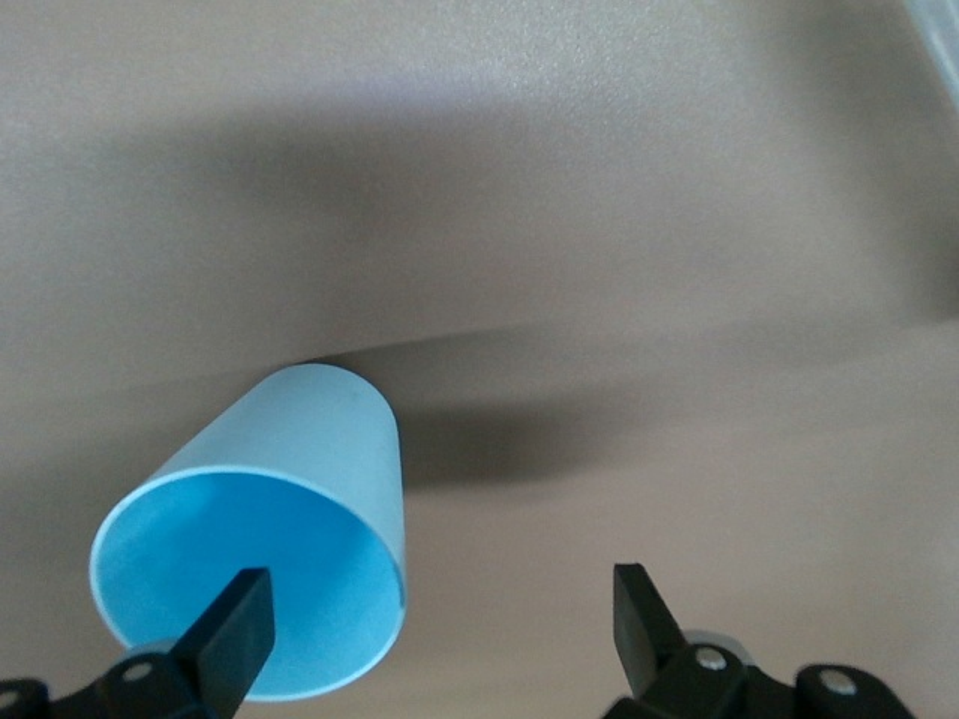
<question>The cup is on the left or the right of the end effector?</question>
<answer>Left</answer>
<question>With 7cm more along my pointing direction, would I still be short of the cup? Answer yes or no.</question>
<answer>No</answer>
